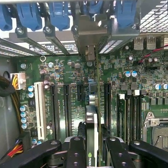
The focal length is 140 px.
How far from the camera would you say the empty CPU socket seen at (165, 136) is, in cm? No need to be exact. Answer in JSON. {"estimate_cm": 22}
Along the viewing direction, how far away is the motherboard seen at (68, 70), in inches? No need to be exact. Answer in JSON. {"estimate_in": 8}
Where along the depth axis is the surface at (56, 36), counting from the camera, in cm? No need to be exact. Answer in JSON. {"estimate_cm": 10}
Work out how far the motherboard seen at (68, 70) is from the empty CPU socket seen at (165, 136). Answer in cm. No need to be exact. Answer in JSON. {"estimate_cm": 19}
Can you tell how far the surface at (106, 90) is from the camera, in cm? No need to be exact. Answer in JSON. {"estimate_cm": 21}
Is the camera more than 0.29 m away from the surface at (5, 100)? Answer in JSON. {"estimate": false}
